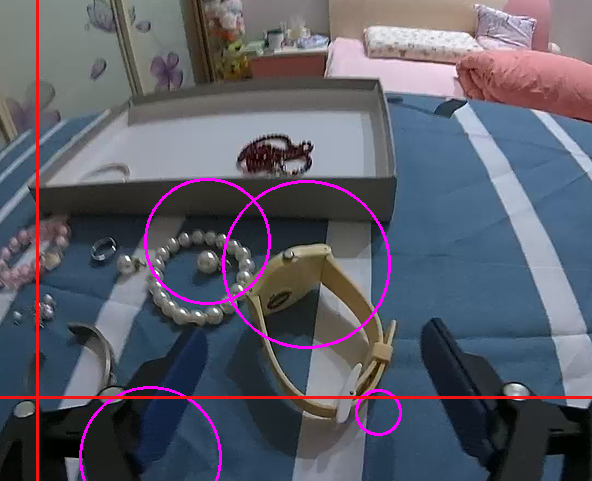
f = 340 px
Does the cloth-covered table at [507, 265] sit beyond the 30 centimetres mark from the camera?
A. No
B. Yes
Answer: A
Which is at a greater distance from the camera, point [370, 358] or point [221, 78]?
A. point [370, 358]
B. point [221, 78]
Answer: B
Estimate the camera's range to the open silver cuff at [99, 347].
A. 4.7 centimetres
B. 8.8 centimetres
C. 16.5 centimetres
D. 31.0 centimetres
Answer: C
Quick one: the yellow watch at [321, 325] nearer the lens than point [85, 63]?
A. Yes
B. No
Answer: A
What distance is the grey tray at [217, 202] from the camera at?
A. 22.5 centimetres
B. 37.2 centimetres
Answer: A
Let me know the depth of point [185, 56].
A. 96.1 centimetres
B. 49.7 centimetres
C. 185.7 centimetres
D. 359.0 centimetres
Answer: C
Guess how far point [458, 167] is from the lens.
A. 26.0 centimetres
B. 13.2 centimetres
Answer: A
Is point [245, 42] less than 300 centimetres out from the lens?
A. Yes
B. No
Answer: A
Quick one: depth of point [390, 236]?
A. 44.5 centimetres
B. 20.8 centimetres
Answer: B
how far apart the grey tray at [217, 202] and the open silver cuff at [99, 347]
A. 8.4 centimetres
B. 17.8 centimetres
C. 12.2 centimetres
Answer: C
